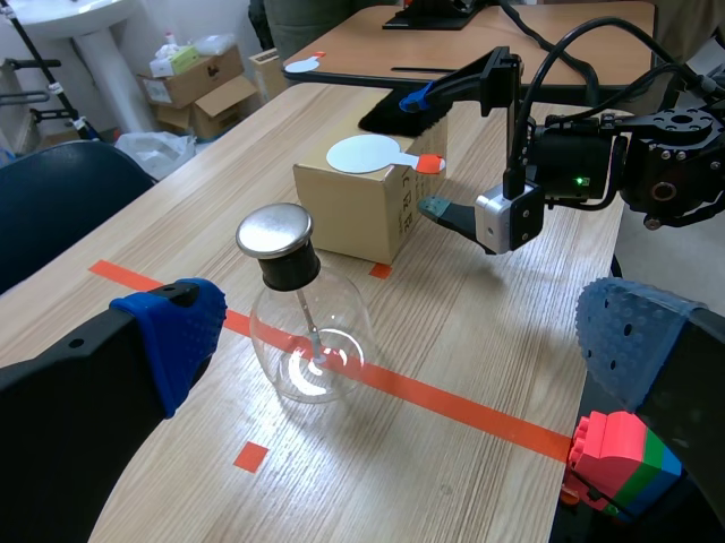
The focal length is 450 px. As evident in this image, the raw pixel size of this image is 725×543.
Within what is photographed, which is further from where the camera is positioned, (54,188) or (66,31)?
(66,31)

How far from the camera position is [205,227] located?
539 mm

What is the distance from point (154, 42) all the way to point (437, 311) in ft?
8.450

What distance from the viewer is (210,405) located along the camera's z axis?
14.40 inches

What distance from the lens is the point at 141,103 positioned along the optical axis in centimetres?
233.5

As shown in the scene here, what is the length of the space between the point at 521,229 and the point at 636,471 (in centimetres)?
16.4

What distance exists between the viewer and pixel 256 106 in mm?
2404

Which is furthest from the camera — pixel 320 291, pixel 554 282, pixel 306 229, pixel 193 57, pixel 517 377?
pixel 193 57

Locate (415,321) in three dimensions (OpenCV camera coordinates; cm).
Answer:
(4.4, 3.8, 40.3)

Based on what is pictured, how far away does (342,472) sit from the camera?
1.032 ft

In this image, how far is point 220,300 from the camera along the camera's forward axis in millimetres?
110

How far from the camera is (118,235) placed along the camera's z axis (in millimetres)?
549

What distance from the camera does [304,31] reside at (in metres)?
1.127

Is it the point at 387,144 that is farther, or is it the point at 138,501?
the point at 387,144

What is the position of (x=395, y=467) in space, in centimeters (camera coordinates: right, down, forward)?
(2.1, 13.3, 31.2)

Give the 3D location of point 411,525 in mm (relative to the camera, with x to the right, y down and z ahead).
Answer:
(30, 159, 285)

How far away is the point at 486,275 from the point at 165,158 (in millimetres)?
2019

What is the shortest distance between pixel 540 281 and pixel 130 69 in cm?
261.5

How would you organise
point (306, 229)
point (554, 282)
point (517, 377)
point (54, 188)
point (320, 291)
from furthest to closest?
point (54, 188), point (554, 282), point (517, 377), point (320, 291), point (306, 229)

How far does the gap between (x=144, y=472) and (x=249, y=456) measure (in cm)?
8.1

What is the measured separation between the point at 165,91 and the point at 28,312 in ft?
6.710

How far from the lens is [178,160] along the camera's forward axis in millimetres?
2122

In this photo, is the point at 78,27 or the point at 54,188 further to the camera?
the point at 78,27
